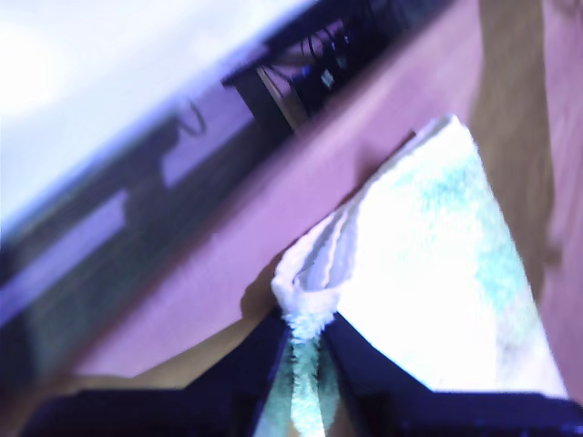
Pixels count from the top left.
- How distant is the surface at (309, 295) from the surface at (306, 383)?
- 2.5 cm
- Is the surface at (174, 409) nearer the camera than the surface at (177, 98) is?
- yep
- i need the depth for the surface at (321, 107)
- 15.0 cm
- Distance from the surface at (177, 98) to the surface at (174, 409)?
- 9.1 cm
